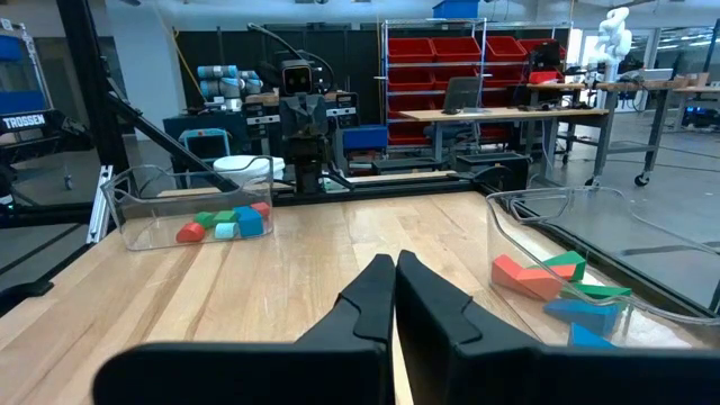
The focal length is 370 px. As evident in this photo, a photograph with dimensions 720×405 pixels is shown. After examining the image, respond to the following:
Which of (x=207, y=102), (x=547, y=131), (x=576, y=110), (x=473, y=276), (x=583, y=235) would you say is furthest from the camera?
(x=547, y=131)

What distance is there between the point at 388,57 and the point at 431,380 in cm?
395.5

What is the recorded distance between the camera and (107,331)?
0.388 metres

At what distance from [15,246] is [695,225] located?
469.2 cm

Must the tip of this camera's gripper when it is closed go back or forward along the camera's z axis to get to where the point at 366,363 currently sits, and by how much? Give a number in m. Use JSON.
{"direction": "back", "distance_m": 0.074}

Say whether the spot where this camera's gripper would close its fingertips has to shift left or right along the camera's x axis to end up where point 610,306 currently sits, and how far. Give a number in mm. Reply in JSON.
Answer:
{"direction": "right", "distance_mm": 218}

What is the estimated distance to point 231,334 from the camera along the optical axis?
0.377 meters

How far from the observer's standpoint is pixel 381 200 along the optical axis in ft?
2.529

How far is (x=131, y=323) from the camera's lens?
0.399 m

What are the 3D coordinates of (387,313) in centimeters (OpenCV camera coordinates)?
(0.5, 2.0, 6.9)

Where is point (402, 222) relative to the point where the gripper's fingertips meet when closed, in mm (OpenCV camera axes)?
(59, 12, 540)

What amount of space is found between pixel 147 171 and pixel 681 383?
819 millimetres

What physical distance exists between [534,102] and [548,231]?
3.569 meters

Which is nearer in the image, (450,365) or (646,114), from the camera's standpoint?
(450,365)

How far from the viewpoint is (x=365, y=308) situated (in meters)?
0.071

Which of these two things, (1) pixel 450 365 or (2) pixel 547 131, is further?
(2) pixel 547 131

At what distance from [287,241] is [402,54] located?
3.549 metres

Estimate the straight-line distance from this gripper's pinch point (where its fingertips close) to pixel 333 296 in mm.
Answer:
341

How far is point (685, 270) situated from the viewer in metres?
0.387

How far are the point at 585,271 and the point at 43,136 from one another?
40.40 inches

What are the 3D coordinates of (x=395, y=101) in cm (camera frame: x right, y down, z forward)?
(34.2, -107.7, 383.4)

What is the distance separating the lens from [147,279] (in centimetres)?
48.9

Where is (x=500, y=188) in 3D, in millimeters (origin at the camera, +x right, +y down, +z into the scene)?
(303, -36, 808)

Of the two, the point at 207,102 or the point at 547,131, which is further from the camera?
the point at 547,131

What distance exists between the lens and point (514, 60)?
3739mm

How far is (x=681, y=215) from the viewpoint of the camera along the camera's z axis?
8.657 feet

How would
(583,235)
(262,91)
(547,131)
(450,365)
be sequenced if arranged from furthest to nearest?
(547,131) > (262,91) > (583,235) > (450,365)
